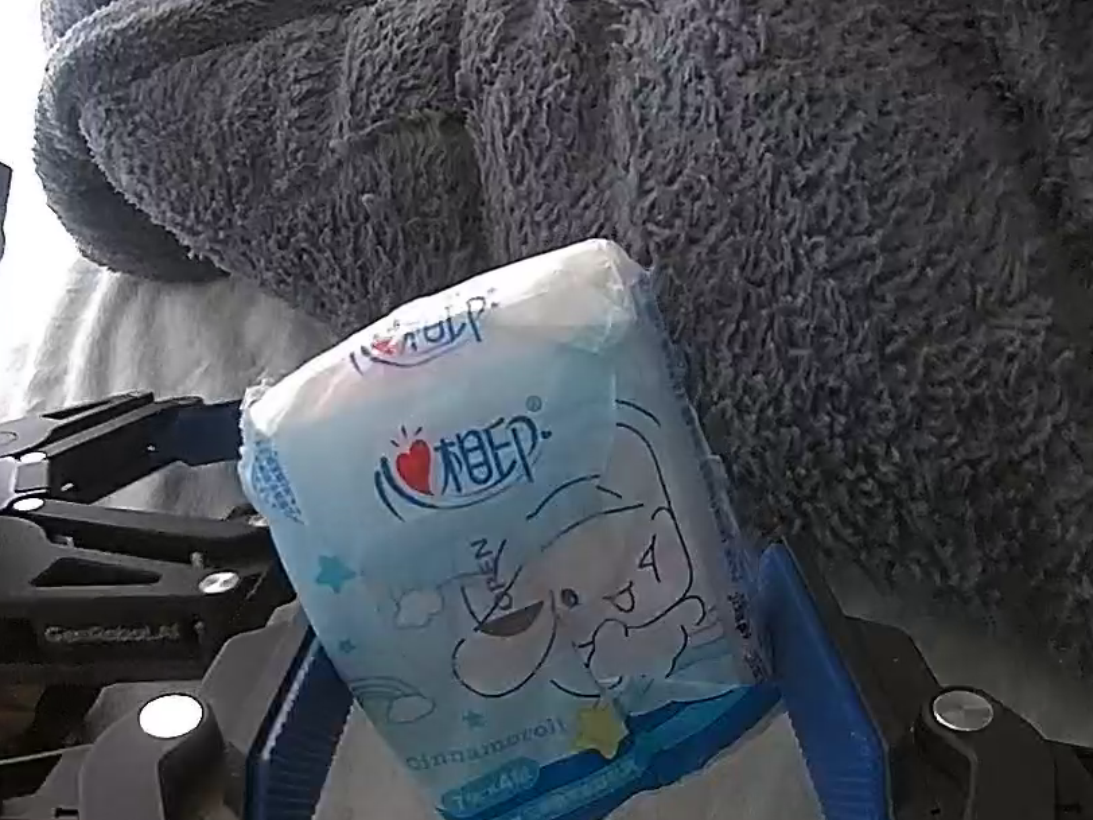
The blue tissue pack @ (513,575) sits 9.6 centimeters from the camera.
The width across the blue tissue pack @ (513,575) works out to 5.3 centimeters.
